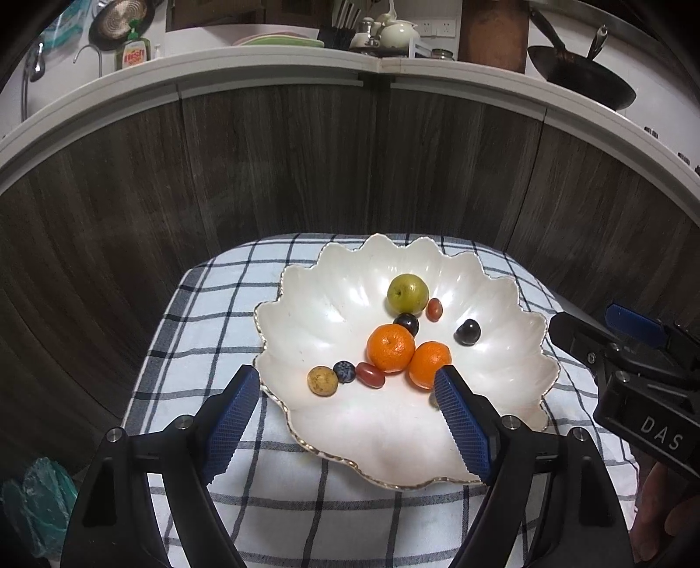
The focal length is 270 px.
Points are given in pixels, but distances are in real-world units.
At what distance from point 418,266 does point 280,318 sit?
182mm

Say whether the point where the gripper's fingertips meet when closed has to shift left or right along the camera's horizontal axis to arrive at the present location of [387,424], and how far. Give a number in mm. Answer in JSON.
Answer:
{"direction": "right", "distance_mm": 37}

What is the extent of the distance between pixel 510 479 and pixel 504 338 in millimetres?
254

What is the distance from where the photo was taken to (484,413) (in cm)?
7.6

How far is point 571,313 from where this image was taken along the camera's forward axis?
1.343 ft

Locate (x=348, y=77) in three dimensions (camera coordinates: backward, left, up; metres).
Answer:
(-0.433, -0.004, 0.471)

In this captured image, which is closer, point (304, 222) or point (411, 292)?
point (411, 292)

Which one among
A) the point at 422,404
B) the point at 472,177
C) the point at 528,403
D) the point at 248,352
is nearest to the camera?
the point at 528,403

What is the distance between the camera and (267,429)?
8.37 inches

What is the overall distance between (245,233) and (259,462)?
421 mm

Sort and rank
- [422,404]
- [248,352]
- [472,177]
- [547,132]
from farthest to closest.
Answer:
[472,177] > [547,132] > [248,352] > [422,404]

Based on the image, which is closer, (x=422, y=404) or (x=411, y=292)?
(x=422, y=404)

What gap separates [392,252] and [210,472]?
30.6cm

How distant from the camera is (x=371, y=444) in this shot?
0.20m

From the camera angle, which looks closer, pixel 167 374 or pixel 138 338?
pixel 167 374

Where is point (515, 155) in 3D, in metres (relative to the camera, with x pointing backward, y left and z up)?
(-0.371, -0.313, 0.262)

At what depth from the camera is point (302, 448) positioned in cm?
20.2

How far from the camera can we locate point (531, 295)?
0.35m

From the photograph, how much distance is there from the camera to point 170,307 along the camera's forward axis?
0.990ft

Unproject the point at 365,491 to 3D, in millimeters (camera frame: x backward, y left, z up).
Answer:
(-176, -15, -158)

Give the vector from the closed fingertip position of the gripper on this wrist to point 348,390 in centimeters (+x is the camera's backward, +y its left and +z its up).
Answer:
(-11.1, -0.3, -5.3)

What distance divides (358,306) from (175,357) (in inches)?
8.93

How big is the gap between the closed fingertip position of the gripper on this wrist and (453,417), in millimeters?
59

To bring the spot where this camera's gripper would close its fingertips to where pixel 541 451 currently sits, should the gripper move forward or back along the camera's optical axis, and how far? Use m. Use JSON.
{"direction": "back", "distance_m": 0.077}

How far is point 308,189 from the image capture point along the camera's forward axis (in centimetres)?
54.4

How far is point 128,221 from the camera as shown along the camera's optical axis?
11.87 inches

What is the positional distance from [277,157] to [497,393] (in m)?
0.51
